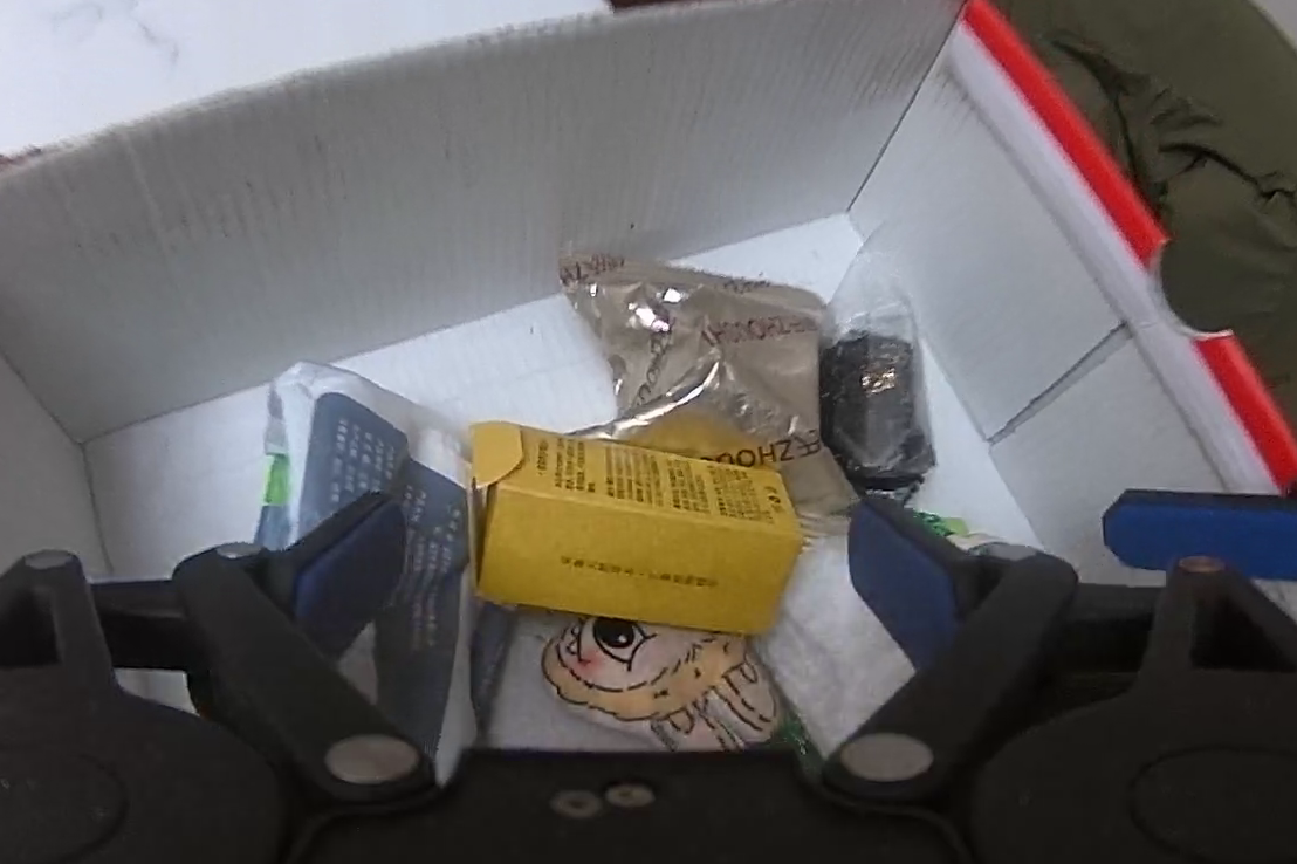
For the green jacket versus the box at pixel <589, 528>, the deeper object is the green jacket.
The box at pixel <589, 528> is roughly 4 centimeters across.
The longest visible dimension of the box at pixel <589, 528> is 7 centimeters.
